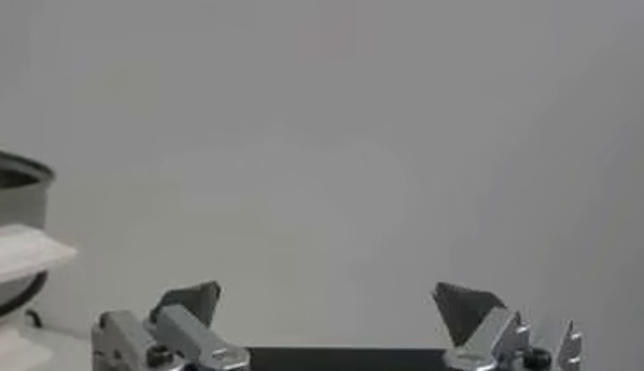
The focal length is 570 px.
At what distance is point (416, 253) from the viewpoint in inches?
22.82

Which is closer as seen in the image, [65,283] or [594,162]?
[594,162]

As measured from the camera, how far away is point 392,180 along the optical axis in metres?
0.579

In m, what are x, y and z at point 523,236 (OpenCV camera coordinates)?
(0.193, 0.048, 0.559)

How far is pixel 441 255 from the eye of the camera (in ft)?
1.887

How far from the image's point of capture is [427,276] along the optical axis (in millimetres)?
580

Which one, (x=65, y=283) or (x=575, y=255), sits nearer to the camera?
(x=575, y=255)

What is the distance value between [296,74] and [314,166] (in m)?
0.098

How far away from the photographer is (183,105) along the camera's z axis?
61.8 centimetres

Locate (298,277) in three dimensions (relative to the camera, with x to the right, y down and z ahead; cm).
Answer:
(-2.6, 9.6, 60.3)

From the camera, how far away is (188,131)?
619 mm

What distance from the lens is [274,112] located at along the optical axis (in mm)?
600

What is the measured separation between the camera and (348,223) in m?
0.590

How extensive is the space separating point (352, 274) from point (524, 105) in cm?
23.8

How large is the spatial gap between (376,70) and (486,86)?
107 mm

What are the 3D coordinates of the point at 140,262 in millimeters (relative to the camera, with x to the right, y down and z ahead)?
(-203, 85, 632)

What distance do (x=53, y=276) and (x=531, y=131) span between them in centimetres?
54.2

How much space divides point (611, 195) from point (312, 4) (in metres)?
0.345

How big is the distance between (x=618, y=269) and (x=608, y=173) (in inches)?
3.56

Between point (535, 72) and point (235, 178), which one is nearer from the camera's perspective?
point (535, 72)

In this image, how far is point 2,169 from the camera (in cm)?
43.3
